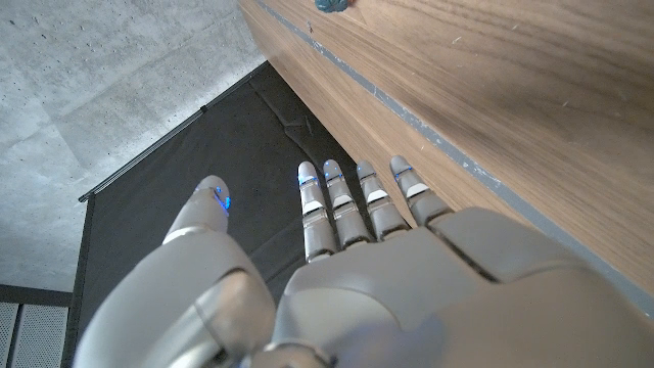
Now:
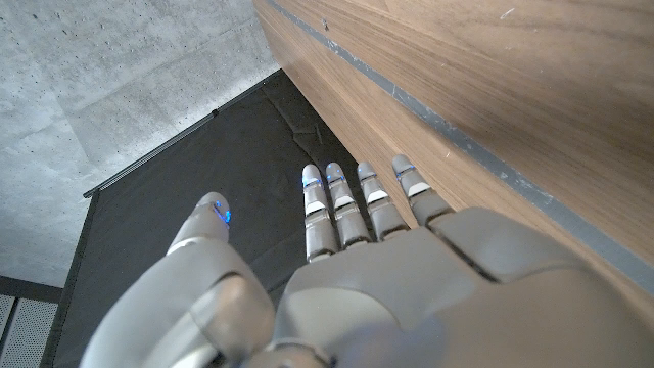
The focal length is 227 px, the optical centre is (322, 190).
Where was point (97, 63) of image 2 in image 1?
[80, 66]
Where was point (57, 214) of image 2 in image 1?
[53, 219]
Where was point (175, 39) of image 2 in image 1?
[158, 37]
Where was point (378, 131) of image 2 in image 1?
[364, 125]
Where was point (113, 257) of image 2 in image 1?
[118, 257]
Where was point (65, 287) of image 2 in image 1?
[74, 291]
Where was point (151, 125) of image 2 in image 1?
[140, 125]
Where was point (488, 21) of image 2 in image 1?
[444, 44]
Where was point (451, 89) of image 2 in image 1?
[420, 93]
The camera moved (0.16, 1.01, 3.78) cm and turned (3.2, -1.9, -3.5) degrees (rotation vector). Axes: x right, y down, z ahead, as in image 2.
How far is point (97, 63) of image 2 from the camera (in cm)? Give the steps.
Match in image 1: (80, 66)
Lens distortion: small, but non-square pixels can throw off triangulation
Depth ~ 76.3 cm
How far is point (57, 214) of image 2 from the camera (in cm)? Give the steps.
Match in image 1: (53, 219)
Lens distortion: small
Without the rotation = (53, 219) rotated by (-3.2, 1.9, 3.5) degrees = (67, 215)
Shift in x = 67 - 57 = 10 px
Pixels from centre = 67 - 322 = -255 px
Depth = (focal length * move right - pixels from centre * move ahead) / shift = (227 * 0.16 - (-255) * 3.78) / 10 = (36.32 - (-963.9)) / 10 = 1000.22 / 10 = 100.0 cm
